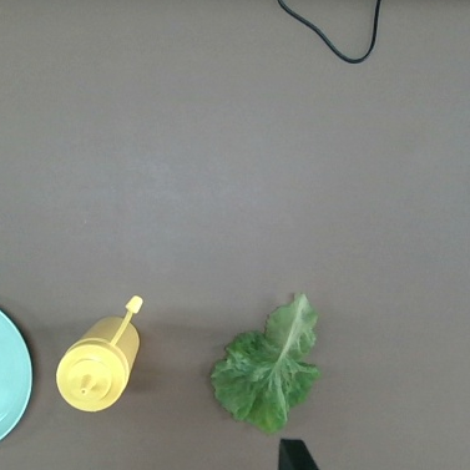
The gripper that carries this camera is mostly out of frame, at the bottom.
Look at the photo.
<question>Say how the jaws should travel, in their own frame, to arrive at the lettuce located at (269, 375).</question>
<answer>right by 12.9 cm, down by 10.8 cm, forward by 40.0 cm</answer>
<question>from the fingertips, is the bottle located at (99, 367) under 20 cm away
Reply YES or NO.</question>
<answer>NO</answer>
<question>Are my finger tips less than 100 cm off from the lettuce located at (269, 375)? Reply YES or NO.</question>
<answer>YES</answer>
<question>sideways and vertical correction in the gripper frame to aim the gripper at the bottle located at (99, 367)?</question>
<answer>left by 5.2 cm, down by 4.9 cm</answer>
